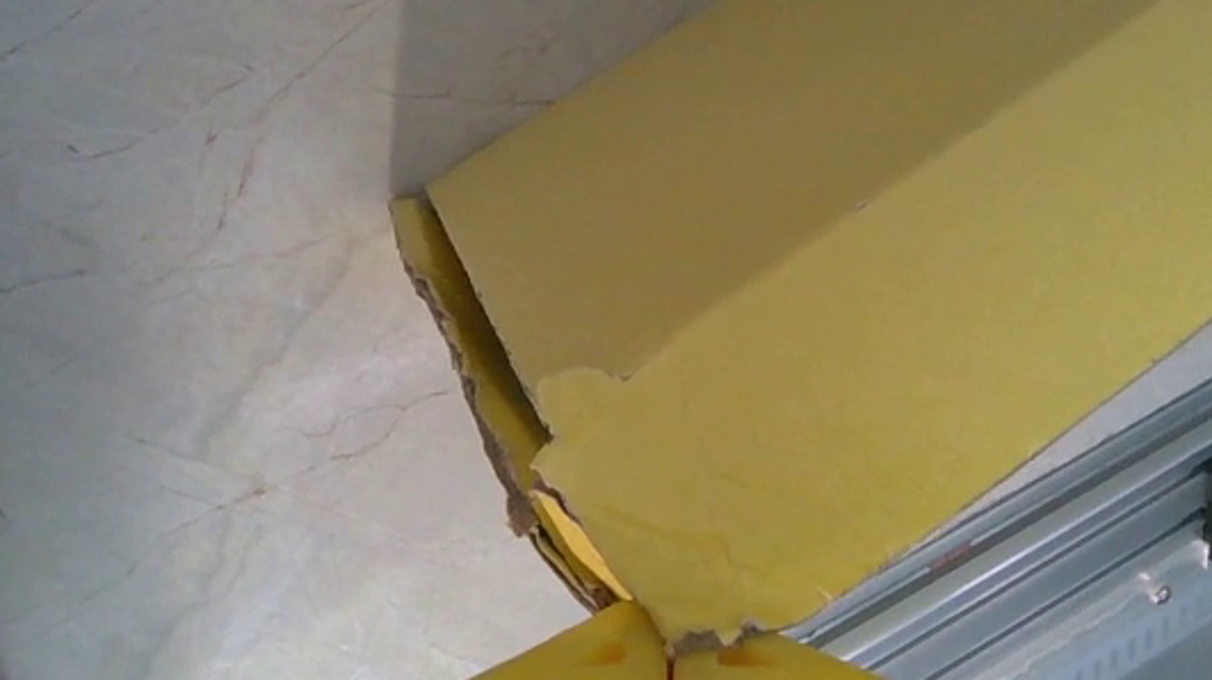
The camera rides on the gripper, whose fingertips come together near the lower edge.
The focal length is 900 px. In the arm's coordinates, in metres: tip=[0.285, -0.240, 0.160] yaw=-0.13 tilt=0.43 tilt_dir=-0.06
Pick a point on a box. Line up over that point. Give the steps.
Box: pixel (827, 256)
Going straight down, the gripper lands at: (424, 253)
Gap right in the image ~ 0.028 m
Gap up in the image ~ 0.034 m
Image right, in the arm's axes = (cos(yaw), sin(yaw)) = (cos(-0.13), sin(-0.13)) = (0.992, -0.130)
Image up, in the arm's axes = (-sin(yaw), cos(yaw)) = (0.130, 0.992)
Move = gap right * image right + gap up * image up = 0.028 * (0.992, -0.130) + 0.034 * (0.130, 0.992) = (0.032, 0.030) m
Goal = tip + move = (0.285, -0.240) + (0.032, 0.030) = (0.317, -0.210) m
Length of the move = sqrt(0.032**2 + 0.030**2) = 0.044 m
Lined up to begin with (within 0.02 m)? 0.044 >= 0.02, so no
